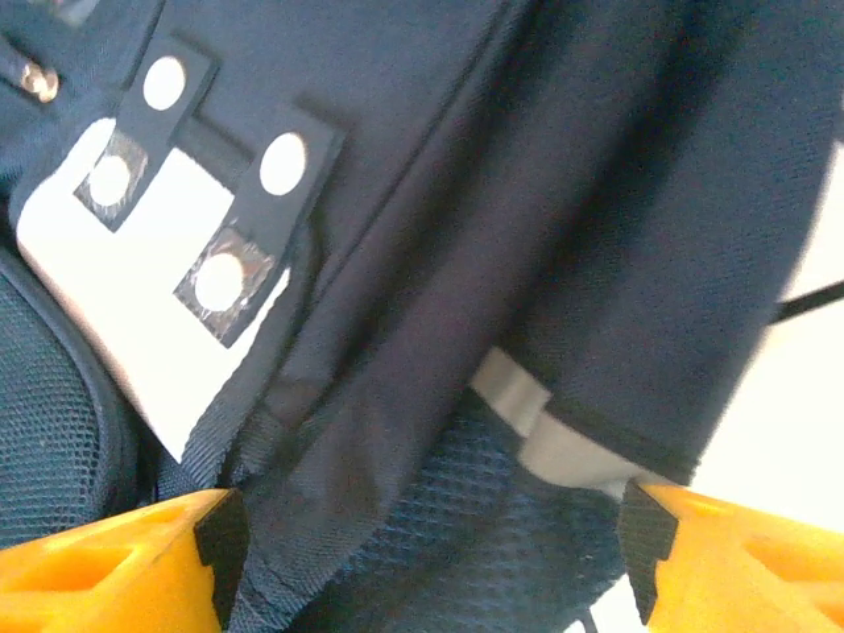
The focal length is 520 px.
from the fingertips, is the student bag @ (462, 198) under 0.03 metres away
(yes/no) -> No.
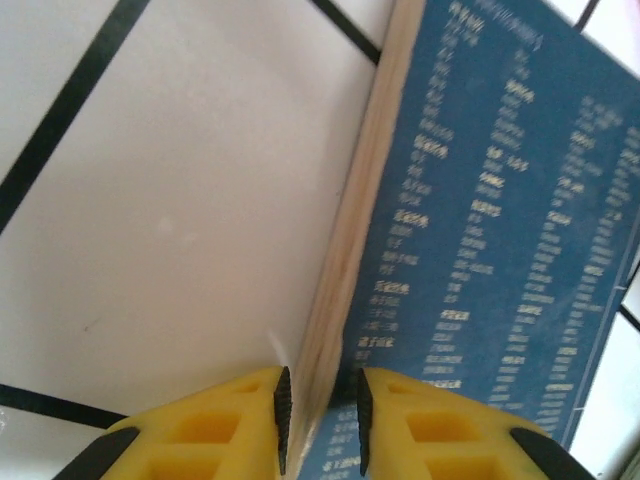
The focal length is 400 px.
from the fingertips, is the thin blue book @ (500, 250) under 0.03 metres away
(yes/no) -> No.
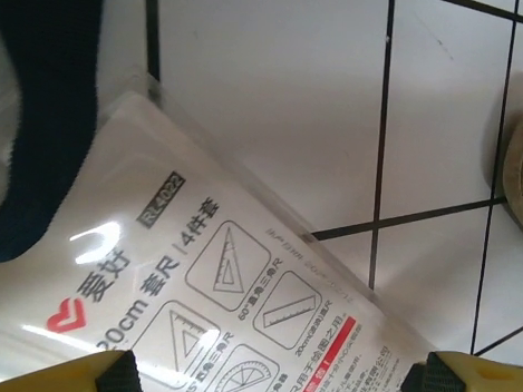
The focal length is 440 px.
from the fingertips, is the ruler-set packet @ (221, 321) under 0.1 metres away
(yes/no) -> Yes.
